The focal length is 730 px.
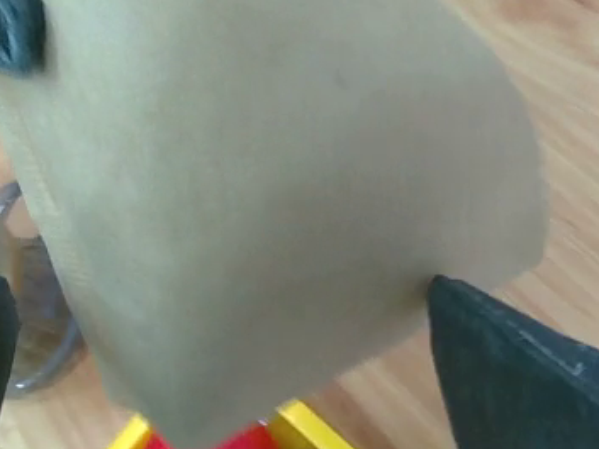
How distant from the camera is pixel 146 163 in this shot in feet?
0.357

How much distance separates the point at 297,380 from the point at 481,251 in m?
0.046

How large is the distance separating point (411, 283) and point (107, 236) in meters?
0.062

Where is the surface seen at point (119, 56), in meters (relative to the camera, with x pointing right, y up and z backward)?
(-0.026, 0.024, -0.103)

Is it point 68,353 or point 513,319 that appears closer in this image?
point 513,319

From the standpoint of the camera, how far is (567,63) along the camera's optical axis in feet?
1.607

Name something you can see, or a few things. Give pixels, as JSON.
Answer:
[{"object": "filter", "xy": [265, 143]}]

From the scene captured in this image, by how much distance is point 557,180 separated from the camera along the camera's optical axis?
46.2 centimetres

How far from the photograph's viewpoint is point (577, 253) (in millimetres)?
443

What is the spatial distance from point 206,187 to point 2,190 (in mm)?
468

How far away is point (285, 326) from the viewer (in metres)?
0.134

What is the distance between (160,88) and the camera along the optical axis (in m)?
0.104

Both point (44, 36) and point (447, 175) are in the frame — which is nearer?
point (44, 36)

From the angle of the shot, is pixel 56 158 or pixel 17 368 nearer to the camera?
pixel 56 158

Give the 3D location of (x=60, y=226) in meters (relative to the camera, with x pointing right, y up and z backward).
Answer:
(-0.041, 0.000, -0.121)

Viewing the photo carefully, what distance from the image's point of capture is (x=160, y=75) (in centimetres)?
10.4

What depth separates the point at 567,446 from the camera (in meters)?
0.094
